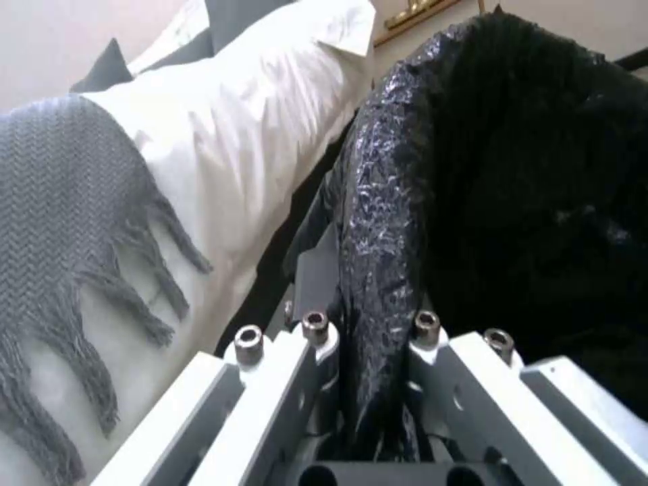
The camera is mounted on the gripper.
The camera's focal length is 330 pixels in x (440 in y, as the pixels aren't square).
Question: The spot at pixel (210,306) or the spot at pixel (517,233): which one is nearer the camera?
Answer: the spot at pixel (517,233)

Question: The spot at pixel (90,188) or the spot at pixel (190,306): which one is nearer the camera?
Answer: the spot at pixel (90,188)

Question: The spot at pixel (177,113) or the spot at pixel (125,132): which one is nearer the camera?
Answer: the spot at pixel (125,132)

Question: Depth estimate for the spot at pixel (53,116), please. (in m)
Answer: 0.320 m

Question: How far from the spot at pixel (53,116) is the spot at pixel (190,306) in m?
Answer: 0.191 m

